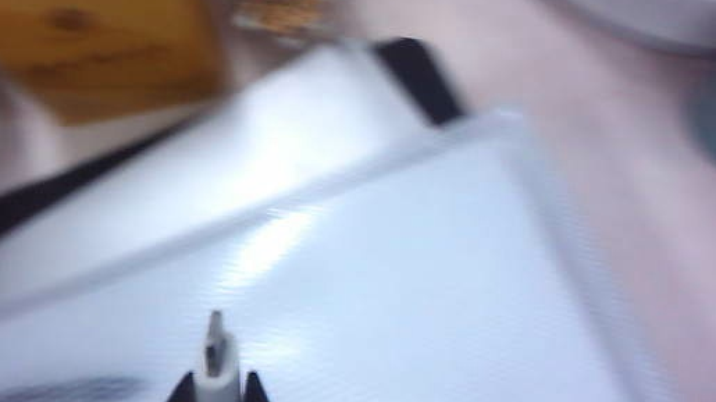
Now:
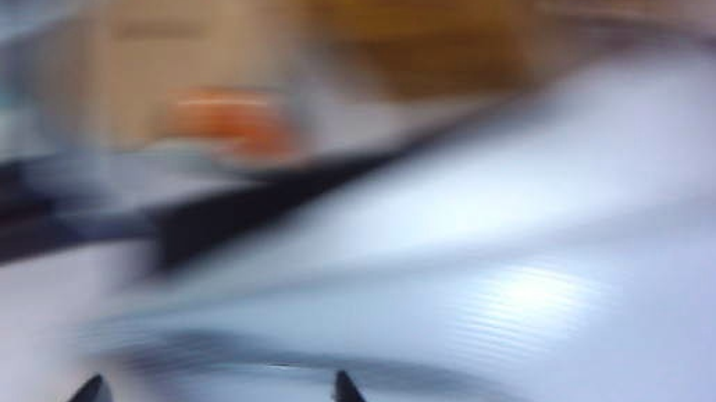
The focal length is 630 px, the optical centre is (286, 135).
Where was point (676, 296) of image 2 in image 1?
[333, 267]
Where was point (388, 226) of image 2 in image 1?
[85, 246]
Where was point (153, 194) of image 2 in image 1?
out of view
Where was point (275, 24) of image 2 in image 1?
out of view
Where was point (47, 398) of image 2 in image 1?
out of view
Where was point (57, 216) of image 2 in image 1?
out of view
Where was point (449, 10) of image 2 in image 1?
[115, 28]
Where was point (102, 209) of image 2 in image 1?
out of view
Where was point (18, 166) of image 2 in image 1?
out of view
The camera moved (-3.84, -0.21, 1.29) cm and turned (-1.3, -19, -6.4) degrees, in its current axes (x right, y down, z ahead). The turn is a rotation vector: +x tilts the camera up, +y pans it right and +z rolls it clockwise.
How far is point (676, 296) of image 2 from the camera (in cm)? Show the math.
In image 1: (333, 267)
Lens distortion: small
With the camera's turn undone = (333, 267) rotated by (1.3, 19, 6.4) degrees = (539, 279)
Parallax in x = 539 − 676 = -137 px
Pixels from centre = 539 − 286 = 253 px
Depth = (focal length × move right − pixels from centre × move ahead) ÷ parallax = (630 × (-3.84) − 253 × 1.29) ÷ (-137) = (-2419.2 − 326.37) ÷ (-137) = -2745.57 ÷ (-137) = 20.0 cm
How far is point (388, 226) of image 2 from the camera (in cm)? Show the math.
In image 1: (85, 246)
Lens distortion: small
With the camera's turn undone = (85, 246) rotated by (1.3, 19, 6.4) degrees = (291, 216)
Parallax in x = 291 − 388 = -97 px
Pixels from centre = 291 − 286 = 5 px
Depth = (focal length × move right − pixels from centre × move ahead) ÷ parallax = (630 × (-3.84) − 5 × 1.29) ÷ (-97) = (-2419.2 − 6.45) ÷ (-97) = -2425.65 ÷ (-97) = 25.0 cm
